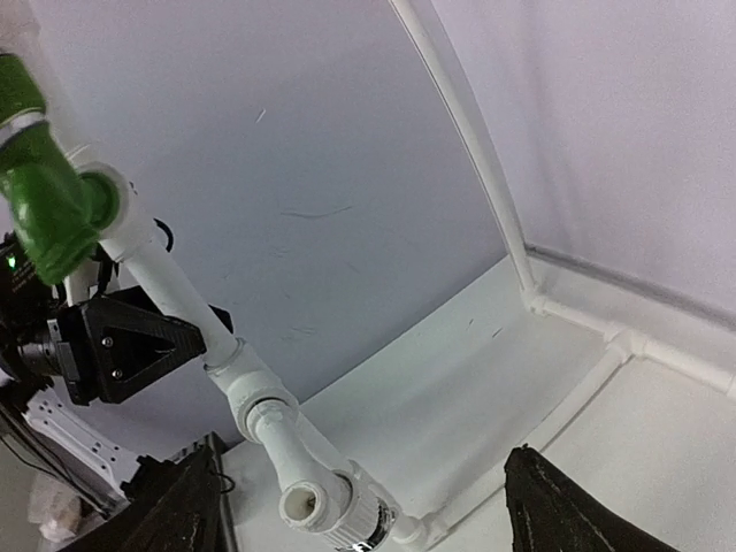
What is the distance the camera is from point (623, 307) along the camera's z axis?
505 millimetres

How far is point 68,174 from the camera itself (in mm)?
116

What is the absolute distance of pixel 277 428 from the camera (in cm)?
20.6

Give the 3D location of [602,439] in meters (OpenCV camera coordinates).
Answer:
(0.275, 0.185, 0.367)

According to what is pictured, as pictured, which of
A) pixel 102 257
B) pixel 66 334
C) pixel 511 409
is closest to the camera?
pixel 66 334

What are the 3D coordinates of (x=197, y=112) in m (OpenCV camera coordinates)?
(-0.243, -0.246, 0.526)

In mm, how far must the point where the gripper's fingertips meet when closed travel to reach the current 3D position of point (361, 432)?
511

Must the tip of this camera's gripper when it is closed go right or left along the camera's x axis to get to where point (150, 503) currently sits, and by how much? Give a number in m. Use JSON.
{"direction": "left", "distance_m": 0.044}

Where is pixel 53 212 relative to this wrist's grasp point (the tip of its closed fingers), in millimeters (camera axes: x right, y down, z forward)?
(-109, -74, 15)

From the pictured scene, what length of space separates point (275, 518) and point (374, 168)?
571 millimetres

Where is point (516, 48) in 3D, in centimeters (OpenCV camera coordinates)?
(24.4, -35.3, 51.3)

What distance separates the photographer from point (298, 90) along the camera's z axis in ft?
1.872

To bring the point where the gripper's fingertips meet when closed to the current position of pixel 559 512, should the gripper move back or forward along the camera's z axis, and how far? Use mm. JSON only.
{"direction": "back", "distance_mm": 27}

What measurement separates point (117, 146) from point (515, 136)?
0.659 metres

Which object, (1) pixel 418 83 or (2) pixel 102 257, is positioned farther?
(1) pixel 418 83

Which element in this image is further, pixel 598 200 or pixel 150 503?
pixel 598 200

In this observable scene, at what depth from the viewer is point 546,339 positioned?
1.774 feet

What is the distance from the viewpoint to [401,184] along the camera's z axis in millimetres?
672

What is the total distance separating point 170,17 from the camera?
0.463m

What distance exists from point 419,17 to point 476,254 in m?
0.502

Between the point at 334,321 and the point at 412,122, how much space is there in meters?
0.374

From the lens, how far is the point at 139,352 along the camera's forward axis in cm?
22.0

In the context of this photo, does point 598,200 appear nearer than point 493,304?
Yes

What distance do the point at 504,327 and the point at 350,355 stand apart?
0.285 m

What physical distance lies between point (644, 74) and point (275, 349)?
2.276 ft

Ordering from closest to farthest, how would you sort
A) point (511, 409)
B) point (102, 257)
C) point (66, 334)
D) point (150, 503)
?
1. point (150, 503)
2. point (66, 334)
3. point (102, 257)
4. point (511, 409)

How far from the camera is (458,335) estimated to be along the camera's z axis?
65.2 centimetres
